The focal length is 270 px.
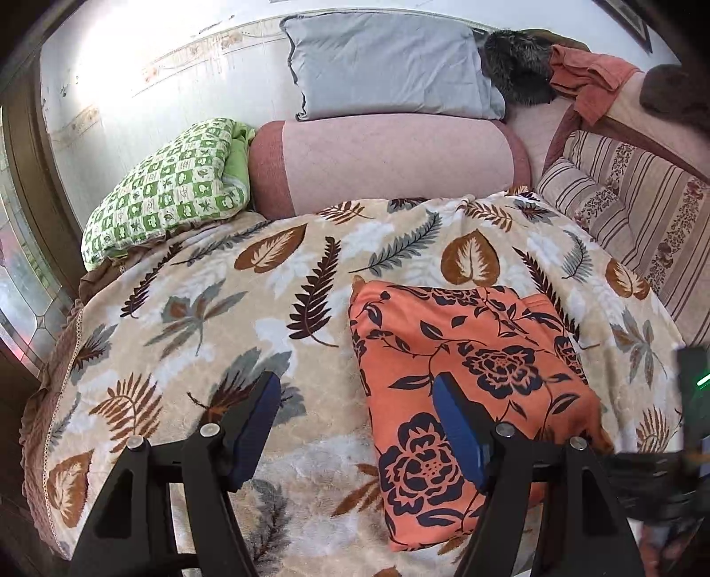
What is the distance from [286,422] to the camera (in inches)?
9.97

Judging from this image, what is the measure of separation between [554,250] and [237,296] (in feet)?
1.93

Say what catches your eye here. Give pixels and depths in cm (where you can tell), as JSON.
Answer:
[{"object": "window", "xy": [22, 302]}, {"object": "grey pillow", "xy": [382, 67]}, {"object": "leaf-patterned blanket", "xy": [249, 311], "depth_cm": 37.7}, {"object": "green checked quilt", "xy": [169, 187], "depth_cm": 45.7}, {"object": "pink bolster", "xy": [382, 164], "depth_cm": 58.5}]

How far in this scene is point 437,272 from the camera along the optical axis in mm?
410

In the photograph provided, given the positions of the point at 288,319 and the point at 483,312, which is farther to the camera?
the point at 288,319

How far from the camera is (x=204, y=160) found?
0.47 meters

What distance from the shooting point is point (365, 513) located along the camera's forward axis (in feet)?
0.59

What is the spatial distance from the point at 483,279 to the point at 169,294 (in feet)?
1.76

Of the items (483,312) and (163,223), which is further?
(163,223)

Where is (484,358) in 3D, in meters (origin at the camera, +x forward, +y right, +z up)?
(0.234, 0.124, -0.050)

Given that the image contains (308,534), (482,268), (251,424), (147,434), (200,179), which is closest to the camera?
(251,424)

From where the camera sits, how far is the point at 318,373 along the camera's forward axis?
0.978 ft

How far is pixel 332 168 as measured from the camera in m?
0.58

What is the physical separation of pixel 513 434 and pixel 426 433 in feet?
0.40

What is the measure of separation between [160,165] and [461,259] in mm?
694

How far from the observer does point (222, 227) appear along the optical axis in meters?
0.53

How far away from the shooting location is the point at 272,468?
8.41 inches

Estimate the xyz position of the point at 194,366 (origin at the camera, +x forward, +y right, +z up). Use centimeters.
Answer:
(30.5, -20.8, -8.0)
